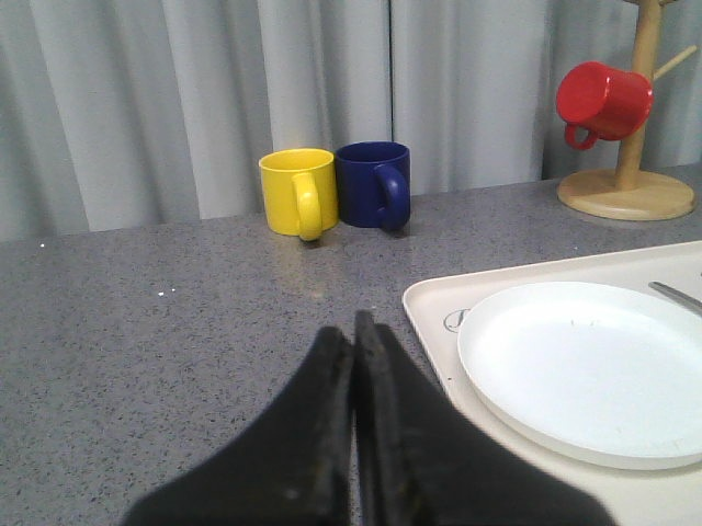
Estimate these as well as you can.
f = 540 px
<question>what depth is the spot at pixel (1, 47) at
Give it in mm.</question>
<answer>612</answer>
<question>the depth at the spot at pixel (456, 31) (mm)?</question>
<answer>655</answer>
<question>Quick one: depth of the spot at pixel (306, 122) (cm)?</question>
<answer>66.6</answer>
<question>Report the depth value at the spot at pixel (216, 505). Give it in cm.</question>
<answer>5.4</answer>
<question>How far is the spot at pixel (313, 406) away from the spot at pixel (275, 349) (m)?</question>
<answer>0.360</answer>
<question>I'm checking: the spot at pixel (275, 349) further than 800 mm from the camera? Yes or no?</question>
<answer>no</answer>
